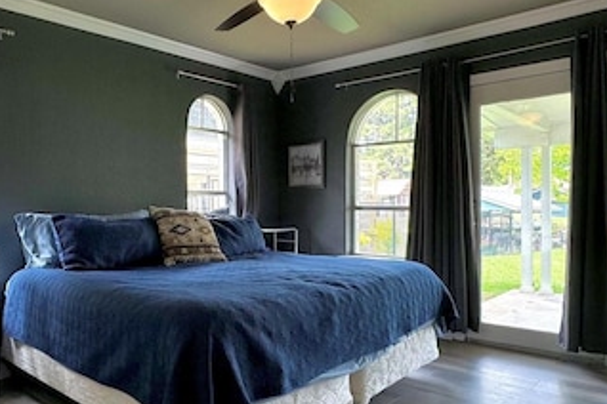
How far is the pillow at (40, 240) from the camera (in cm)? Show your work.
Edge pixels: (37, 212), (37, 268)
Physical span ≈ 36.3 cm
Apparent span = 268 − 212 = 56 px
Focal length ≈ 510 px
Distance = focal length × physical span ÷ apparent span = 510 × 36.3 ÷ 56 = 330.6 cm
